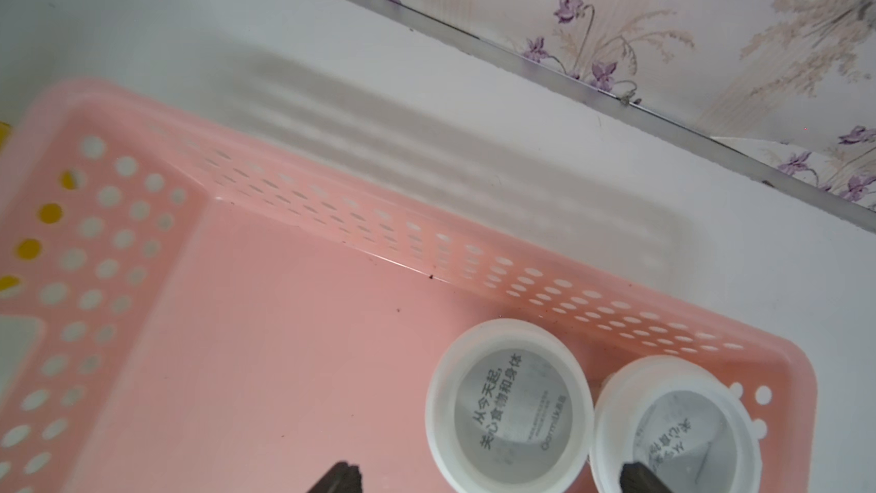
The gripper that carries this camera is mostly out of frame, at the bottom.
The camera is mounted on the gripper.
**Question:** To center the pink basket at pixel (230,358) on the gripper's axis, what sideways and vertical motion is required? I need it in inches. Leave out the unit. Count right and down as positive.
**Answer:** -5.7, 1.4

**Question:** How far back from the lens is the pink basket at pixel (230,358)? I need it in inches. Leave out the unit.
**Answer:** 7.9

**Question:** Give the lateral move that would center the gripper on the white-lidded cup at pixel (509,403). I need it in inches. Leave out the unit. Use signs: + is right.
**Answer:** 0.4

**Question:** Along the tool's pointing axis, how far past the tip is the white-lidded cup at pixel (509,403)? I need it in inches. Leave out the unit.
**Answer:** 1.8

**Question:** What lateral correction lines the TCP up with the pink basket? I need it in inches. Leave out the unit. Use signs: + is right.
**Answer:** -5.7

